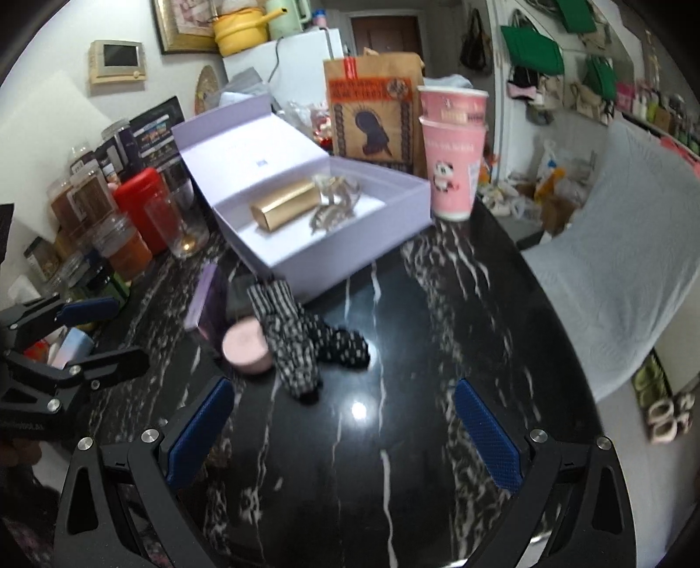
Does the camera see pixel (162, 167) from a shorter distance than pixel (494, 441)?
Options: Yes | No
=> No
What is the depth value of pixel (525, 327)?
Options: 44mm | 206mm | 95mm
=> 206mm
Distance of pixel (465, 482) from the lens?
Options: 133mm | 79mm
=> 133mm
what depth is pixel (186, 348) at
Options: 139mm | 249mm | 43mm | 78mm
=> 249mm
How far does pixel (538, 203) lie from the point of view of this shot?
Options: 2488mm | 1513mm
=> 1513mm
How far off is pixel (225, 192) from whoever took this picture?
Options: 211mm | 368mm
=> 368mm
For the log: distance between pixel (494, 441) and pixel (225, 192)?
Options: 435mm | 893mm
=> 435mm
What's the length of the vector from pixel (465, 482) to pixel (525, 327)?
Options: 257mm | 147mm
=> 147mm
